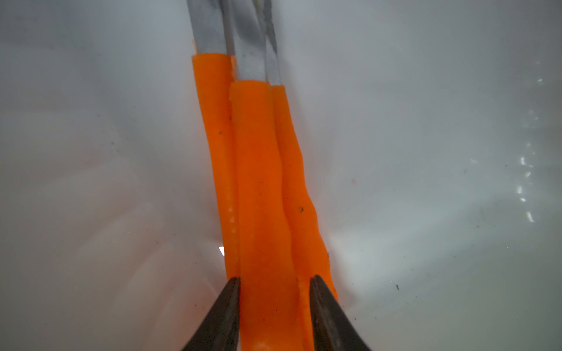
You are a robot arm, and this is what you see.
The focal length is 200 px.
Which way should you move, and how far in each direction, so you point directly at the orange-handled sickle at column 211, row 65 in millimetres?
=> 26 to the left / 89 up
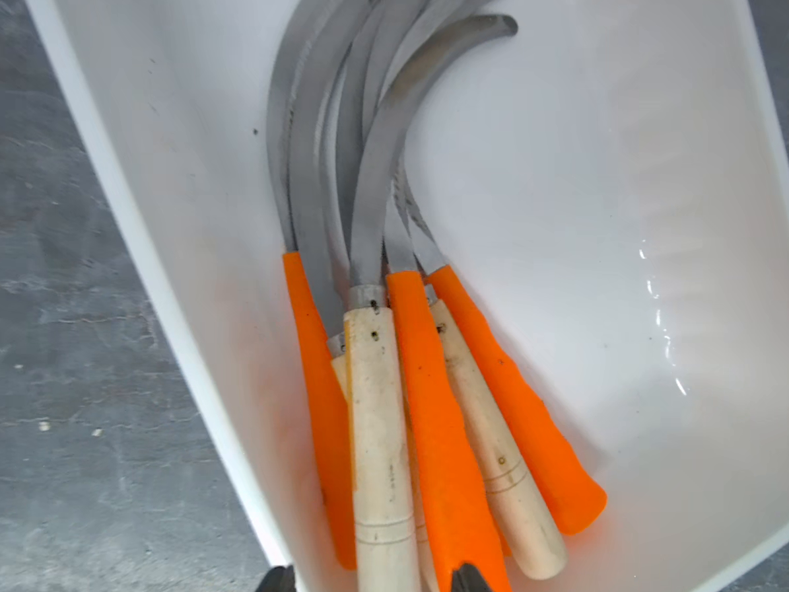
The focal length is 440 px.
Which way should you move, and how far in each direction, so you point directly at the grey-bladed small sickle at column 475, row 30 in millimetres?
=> 48 to the right / 116 up
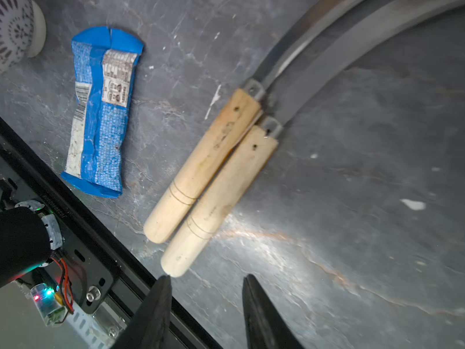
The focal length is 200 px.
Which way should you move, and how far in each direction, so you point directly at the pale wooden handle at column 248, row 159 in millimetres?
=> 26 to the right / 39 up
